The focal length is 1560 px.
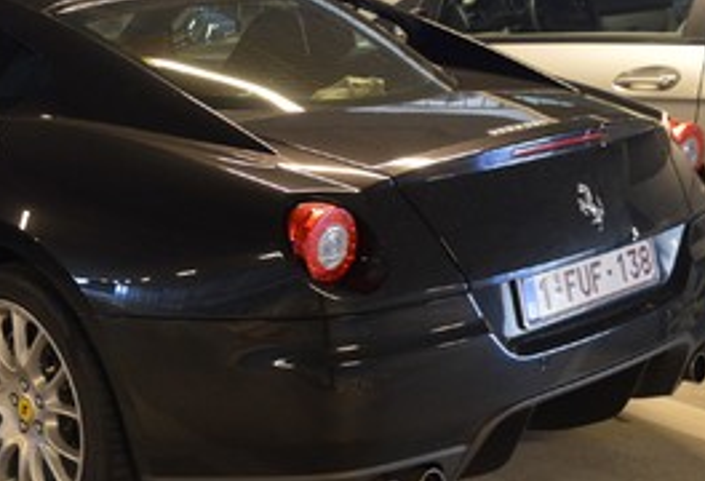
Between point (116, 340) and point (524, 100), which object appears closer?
point (116, 340)

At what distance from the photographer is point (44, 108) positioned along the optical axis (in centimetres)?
380

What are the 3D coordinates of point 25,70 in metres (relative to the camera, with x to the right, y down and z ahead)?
(-0.83, -0.43, 3.90)

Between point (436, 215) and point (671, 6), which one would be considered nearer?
point (436, 215)

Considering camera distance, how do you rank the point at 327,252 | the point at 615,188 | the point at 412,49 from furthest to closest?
the point at 412,49, the point at 615,188, the point at 327,252

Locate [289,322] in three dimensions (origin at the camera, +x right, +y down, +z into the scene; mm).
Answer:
(-129, 167, 3205)

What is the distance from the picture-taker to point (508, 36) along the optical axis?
18.7ft

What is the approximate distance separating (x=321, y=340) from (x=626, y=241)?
95 centimetres

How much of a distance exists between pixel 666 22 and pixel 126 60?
7.36 feet

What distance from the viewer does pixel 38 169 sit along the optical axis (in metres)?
3.63

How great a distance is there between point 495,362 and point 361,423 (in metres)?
0.36

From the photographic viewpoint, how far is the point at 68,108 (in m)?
3.75

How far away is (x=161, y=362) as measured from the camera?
3337mm

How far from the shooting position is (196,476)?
338 centimetres

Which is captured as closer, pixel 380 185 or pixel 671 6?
pixel 380 185

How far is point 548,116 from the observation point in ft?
13.0

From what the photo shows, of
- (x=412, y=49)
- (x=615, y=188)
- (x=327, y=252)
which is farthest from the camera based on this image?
(x=412, y=49)

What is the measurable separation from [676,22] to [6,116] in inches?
95.9

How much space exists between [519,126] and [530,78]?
2.79 feet

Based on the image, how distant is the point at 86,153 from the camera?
359cm

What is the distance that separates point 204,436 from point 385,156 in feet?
2.41

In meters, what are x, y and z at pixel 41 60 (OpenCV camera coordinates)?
(-0.78, -0.45, 3.87)

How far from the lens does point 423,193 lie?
11.1ft
